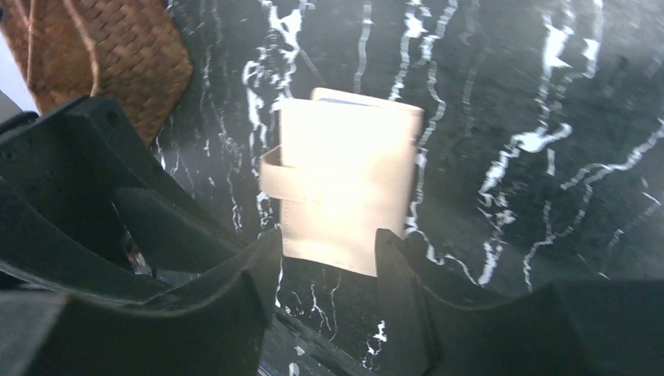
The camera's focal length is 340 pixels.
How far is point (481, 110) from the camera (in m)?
0.16
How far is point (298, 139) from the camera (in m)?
0.20
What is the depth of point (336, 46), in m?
0.20
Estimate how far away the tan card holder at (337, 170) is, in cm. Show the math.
Physical span ≈ 9.1 cm
Edge pixels: (260, 166), (408, 193)
Span in pixels = sqrt((408 - 260)^2 + (193 - 166)^2) = 150 px
Distance = focal length * physical span / span in pixels = 340 * 9.1 / 150 = 20.6 cm
